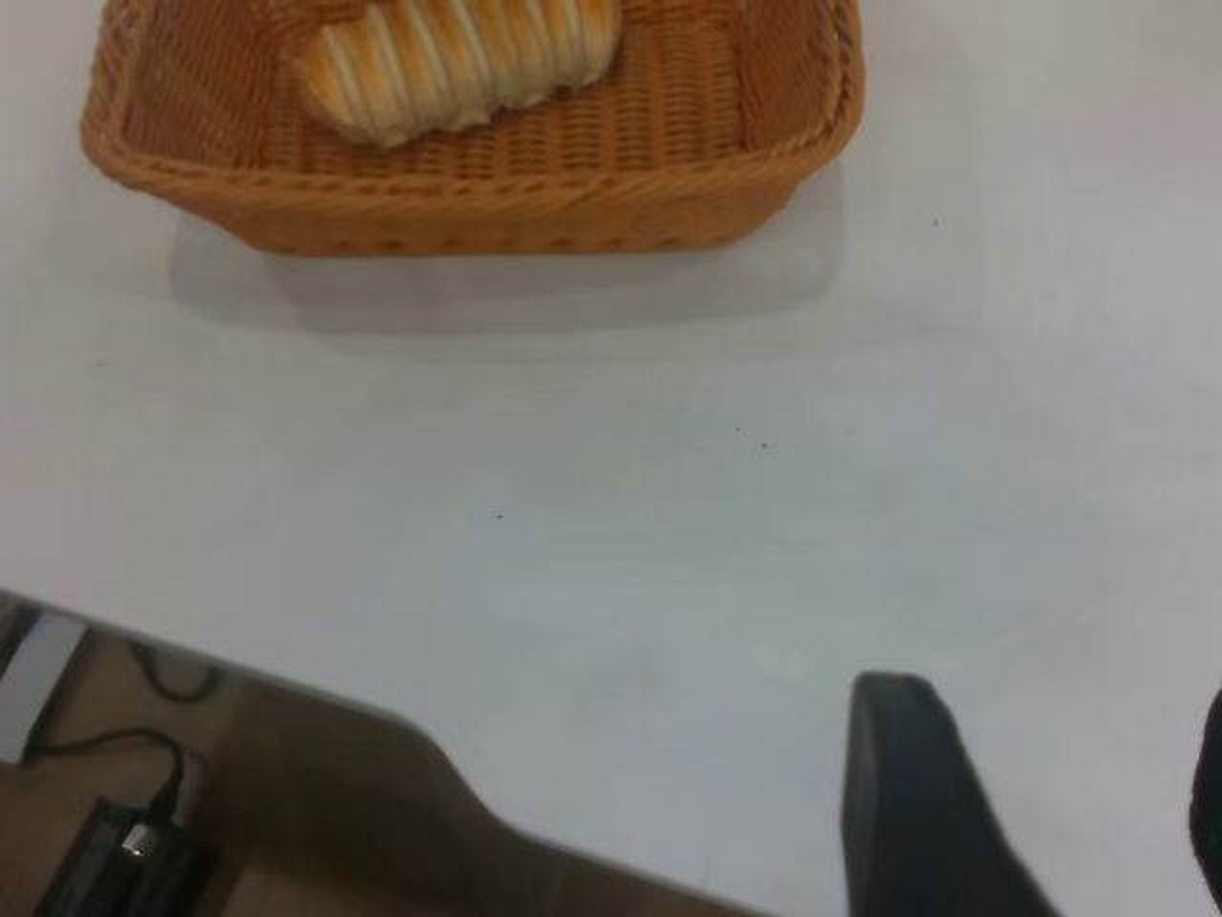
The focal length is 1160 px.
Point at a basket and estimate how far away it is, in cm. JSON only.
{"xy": [728, 100], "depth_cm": 52.5}
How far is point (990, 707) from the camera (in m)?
0.413
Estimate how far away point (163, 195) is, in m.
0.426
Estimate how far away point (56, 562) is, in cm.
45.0
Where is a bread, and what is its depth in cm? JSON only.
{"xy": [392, 75], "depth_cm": 47.5}
